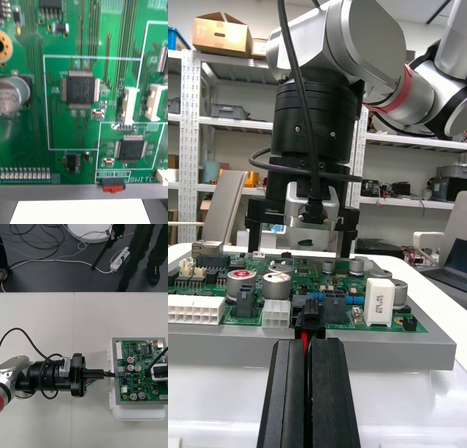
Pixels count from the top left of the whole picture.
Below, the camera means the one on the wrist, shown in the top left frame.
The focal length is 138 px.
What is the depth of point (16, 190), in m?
0.064
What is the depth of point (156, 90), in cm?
4.7
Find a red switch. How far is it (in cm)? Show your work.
Pixel: (112, 184)
Endpoints: (102, 185), (125, 185)
Size in pixels = 125 - 102 = 23 px
True size ~ 1.0 cm
Depth = focal length * true size / size in pixels = 138 * 1.0 / 23 = 6.0 cm
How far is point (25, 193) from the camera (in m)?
0.065
